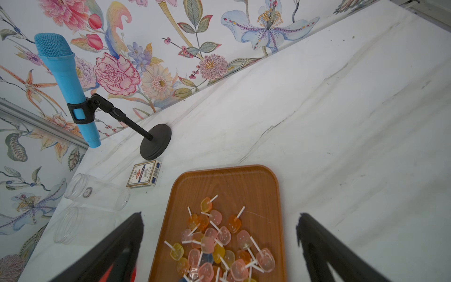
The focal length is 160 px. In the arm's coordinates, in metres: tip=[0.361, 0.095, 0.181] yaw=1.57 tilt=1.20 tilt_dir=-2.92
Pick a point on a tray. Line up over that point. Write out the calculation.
Tray: at (246, 185)
Spot straight below the gripper: (280, 250)
Gap right in the image ≈ -0.038 m
Gap up in the image ≈ 0.089 m
Image right, in the arm's axes = (cos(yaw), sin(yaw)) = (cos(1.57), sin(1.57)) = (0.001, 1.000)
Image up, in the arm's axes = (-sin(yaw), cos(yaw)) = (-1.000, 0.001)
Move = gap right × image right + gap up × image up = -0.038 × (0.001, 1.000) + 0.089 × (-1.000, 0.001) = (-0.089, -0.038) m
Goal = tip + move = (0.361, 0.095) + (-0.089, -0.038) = (0.272, 0.057) m
Length of the move = √((-0.089)² + (-0.038)²) = 0.097 m
Lined up before moving (within 0.02 m)? 0.097 ≥ 0.02, so no
